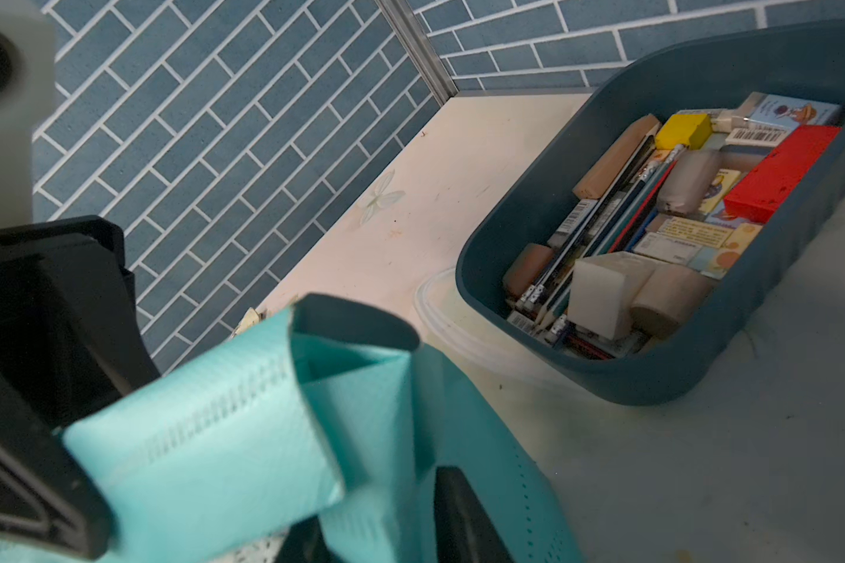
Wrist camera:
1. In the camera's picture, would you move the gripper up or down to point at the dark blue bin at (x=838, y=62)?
up
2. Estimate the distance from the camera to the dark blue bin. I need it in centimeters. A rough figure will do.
24
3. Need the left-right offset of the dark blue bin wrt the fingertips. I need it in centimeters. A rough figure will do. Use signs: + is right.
28
